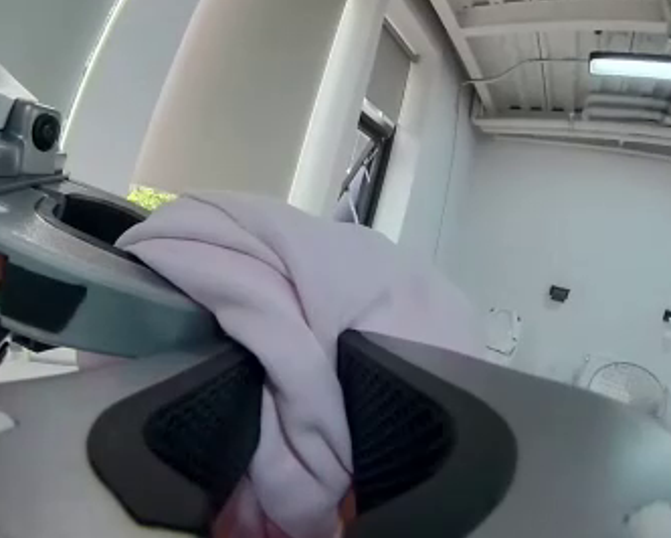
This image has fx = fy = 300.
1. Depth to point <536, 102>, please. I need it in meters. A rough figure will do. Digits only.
2.65
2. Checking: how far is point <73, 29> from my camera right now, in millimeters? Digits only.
534
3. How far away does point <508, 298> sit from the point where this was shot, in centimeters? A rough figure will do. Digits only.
304
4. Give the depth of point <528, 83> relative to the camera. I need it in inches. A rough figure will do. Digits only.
93
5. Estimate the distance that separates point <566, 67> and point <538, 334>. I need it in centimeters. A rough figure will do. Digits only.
249
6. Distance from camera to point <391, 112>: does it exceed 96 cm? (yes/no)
Yes.
